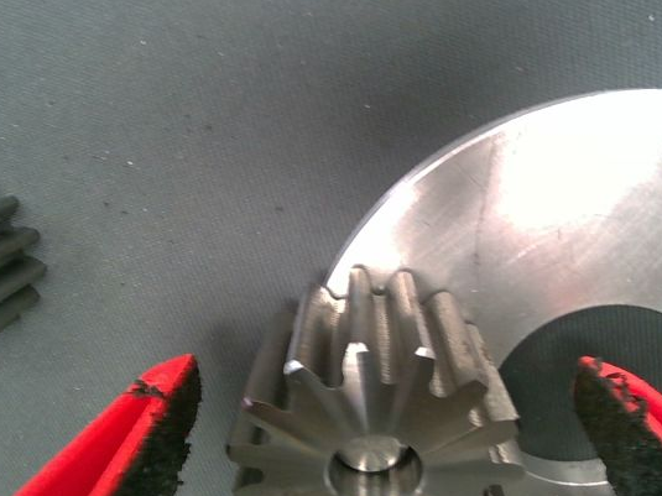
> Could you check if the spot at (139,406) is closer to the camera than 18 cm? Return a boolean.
True
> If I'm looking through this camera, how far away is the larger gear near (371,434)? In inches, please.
3.0 in
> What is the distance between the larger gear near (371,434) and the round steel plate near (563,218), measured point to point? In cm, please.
5.5 cm
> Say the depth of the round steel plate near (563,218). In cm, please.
9.1 cm
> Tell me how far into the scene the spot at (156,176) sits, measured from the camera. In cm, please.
10.0 cm
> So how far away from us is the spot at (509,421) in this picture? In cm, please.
7.3 cm
